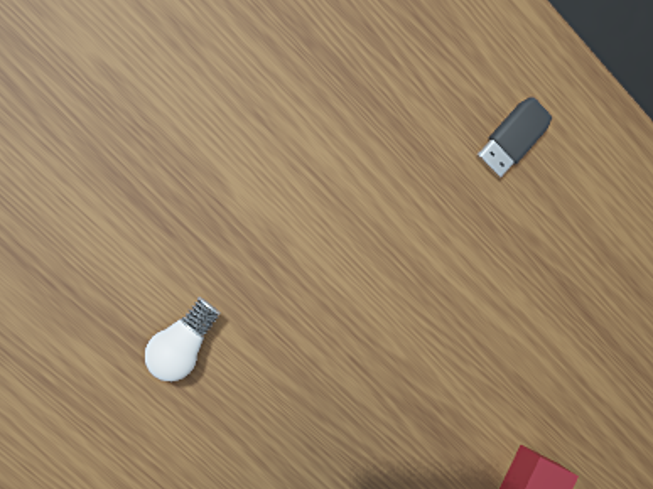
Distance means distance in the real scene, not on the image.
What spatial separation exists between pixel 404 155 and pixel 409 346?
9.8cm

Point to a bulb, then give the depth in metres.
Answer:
(179, 343), 0.284 metres

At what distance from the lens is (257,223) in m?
0.311

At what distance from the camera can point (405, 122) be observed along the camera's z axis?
0.327m

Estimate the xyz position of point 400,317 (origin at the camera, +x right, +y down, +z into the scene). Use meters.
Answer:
(0.038, 0.038, 0.333)

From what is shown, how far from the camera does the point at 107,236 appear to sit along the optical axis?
293mm

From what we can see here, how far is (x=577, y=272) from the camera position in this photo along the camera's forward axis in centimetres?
35.7

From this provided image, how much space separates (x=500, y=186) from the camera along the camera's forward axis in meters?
0.343

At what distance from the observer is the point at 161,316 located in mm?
302

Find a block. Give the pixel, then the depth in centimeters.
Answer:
(539, 484), 33.7 centimeters

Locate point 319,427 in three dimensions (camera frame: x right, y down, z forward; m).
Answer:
(-0.004, 0.092, 0.325)

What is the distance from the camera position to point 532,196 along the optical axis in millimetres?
348

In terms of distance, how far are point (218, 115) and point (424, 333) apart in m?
0.153

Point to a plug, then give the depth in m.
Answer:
[515, 135], 0.334 m

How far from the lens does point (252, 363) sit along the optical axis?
0.314m

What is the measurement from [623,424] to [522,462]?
68 millimetres
